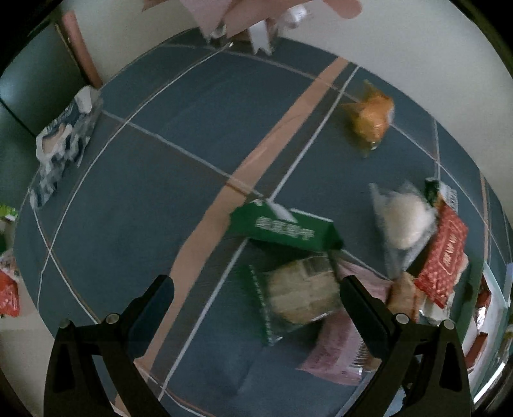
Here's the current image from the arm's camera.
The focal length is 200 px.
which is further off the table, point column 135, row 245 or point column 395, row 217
Point column 395, row 217

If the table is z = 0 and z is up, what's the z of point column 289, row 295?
2.6 centimetres

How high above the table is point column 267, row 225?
3.9 centimetres

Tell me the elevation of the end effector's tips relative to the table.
3.3 centimetres

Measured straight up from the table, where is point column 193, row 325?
0.0 centimetres

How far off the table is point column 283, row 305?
2.9 centimetres

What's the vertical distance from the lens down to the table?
16.8 centimetres

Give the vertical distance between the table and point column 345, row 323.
2.9 centimetres

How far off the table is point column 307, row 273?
2.2 centimetres

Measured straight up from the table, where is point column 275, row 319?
2.5 centimetres

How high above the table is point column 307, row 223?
4.1 centimetres

